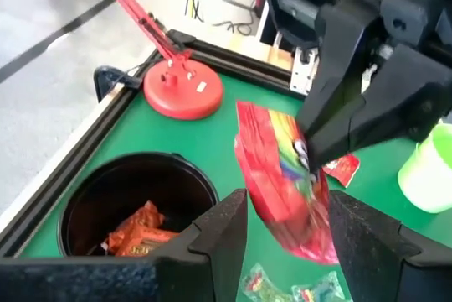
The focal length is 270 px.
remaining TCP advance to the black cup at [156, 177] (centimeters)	20.8
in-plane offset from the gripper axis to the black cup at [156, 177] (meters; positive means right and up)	(-0.144, -0.086)
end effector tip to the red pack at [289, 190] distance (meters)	0.008
